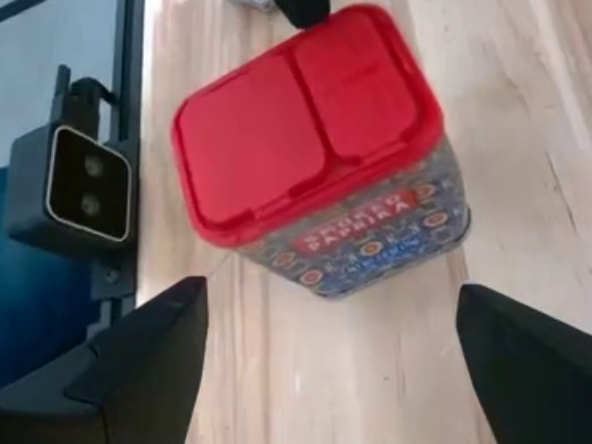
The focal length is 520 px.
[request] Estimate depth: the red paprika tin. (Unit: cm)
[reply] 11.9
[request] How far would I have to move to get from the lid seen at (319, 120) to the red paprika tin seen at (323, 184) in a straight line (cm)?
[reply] 1.5
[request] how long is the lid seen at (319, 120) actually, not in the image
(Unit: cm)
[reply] 6.3
